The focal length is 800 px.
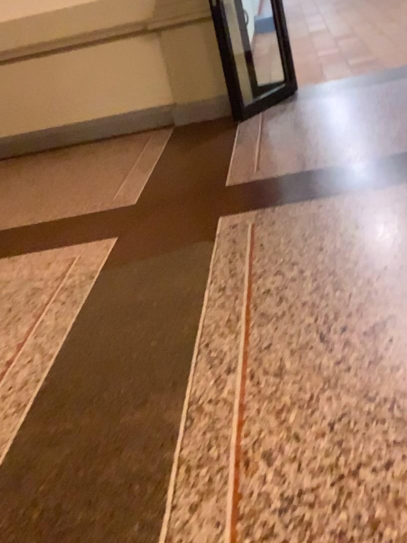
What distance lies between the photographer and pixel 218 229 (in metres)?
4.00

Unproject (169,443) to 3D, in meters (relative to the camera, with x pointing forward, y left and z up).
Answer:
(2.39, 0.10, -0.50)

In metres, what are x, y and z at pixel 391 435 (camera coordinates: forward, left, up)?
(2.20, -0.50, -0.44)

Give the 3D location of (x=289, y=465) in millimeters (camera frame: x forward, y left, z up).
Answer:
(2175, -229, -514)

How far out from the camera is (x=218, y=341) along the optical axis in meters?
2.90

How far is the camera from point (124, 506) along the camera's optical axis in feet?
7.09

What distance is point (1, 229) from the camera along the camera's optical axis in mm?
4827

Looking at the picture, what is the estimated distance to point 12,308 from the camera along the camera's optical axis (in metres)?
3.66

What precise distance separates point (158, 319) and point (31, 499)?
1.06m

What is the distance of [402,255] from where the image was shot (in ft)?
10.7

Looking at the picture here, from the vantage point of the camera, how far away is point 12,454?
251 cm

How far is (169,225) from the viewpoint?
4.26 meters

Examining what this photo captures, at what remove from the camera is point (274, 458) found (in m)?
2.22
